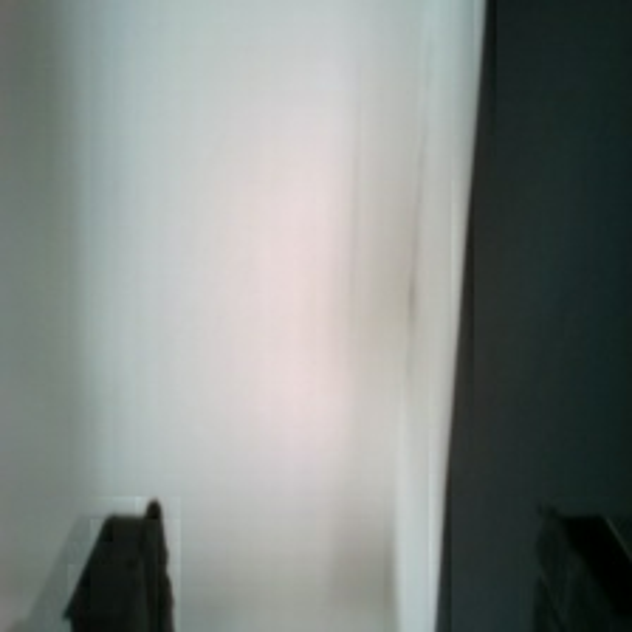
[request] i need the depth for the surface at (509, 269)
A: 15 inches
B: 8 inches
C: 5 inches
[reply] B
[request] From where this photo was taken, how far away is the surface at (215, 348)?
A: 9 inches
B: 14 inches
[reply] A
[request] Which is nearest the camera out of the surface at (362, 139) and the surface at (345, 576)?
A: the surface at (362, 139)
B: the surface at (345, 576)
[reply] A
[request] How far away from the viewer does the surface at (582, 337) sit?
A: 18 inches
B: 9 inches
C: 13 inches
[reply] B
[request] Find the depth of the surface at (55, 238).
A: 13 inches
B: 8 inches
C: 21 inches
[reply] B
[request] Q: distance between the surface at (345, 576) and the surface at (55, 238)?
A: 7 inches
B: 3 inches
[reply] A
